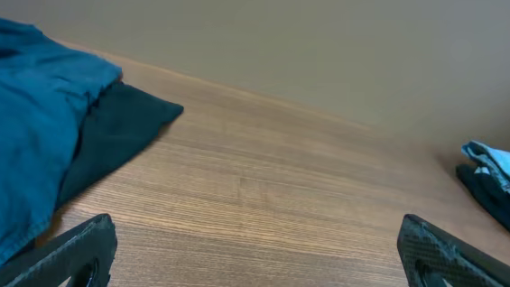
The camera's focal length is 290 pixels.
gripper tip distance to the blue garment at pixel (39, 80) (cm) ... 38.1
